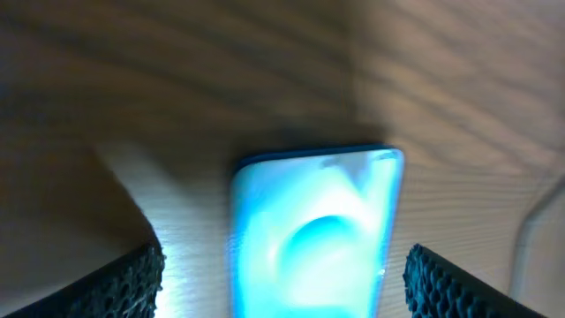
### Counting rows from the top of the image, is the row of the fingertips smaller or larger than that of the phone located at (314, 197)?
larger

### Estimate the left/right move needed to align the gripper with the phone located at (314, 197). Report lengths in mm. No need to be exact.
right by 12

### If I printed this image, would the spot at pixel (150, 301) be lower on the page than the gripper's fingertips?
yes

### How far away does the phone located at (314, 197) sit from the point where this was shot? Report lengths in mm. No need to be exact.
109

